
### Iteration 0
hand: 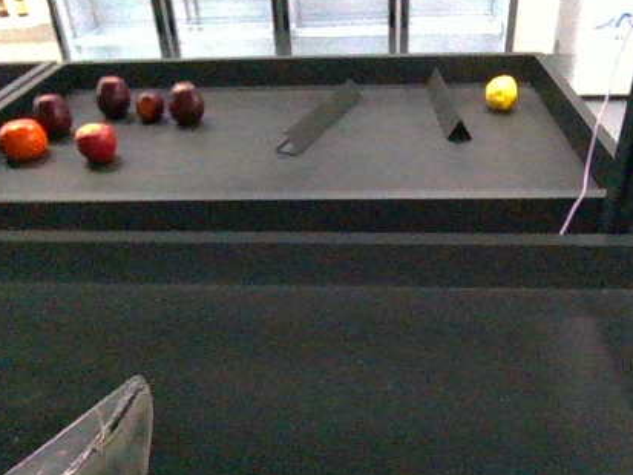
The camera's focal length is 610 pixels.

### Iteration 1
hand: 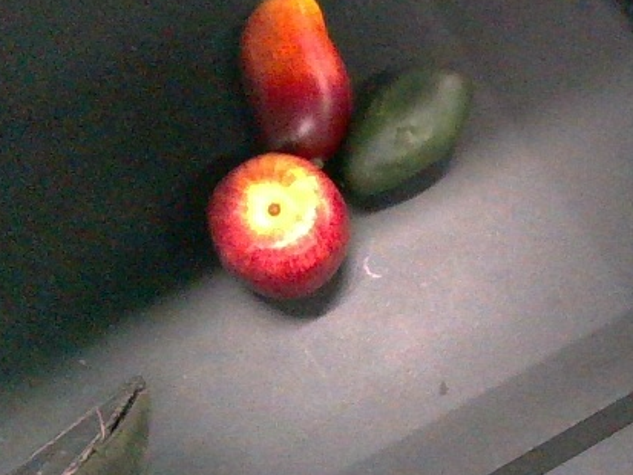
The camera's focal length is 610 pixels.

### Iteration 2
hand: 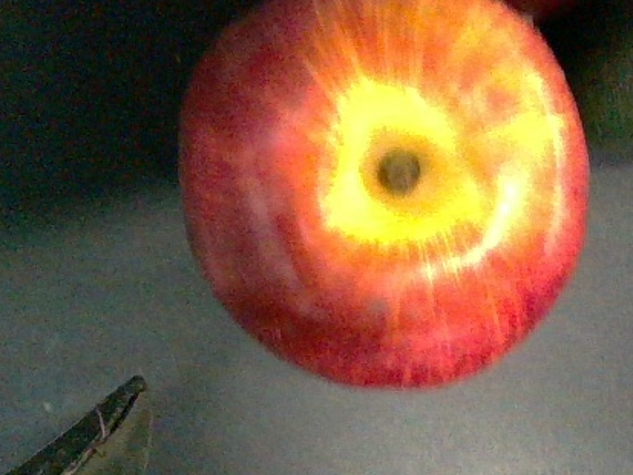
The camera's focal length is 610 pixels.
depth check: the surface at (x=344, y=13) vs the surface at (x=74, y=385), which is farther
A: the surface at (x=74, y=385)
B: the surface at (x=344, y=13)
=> A
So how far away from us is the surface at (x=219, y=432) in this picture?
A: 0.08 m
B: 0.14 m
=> B
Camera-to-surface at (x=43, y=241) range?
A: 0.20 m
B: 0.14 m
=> B
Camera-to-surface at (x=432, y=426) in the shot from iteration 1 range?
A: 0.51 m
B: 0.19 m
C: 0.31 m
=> C
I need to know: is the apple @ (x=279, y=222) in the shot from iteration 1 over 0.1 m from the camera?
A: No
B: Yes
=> B
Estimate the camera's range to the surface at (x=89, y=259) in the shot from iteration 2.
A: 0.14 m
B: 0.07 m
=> A
